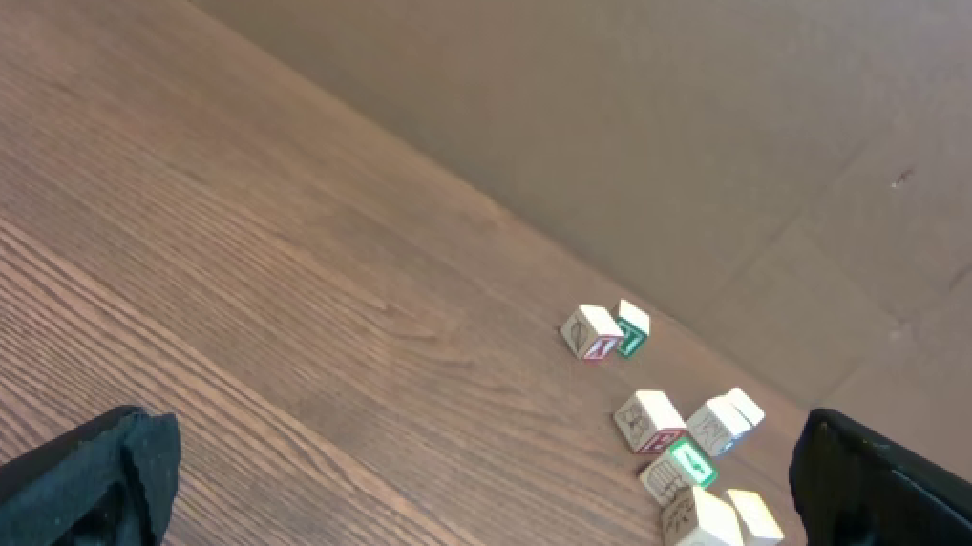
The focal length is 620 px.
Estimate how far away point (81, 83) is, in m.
0.43
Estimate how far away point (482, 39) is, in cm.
61.0
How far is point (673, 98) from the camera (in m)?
0.57
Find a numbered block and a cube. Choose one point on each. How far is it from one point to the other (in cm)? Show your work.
Numbered block: pixel (713, 516), depth: about 35.4 cm
Cube: pixel (648, 420), depth: about 41.1 cm
Difference across the image: about 4.3 cm
Depth difference = 41.1 - 35.4 = 5.7 cm
Straight-line distance = sqrt(difference across the image^2 + depth difference^2) = sqrt(4.3^2 + 5.7^2) = 7.1 cm
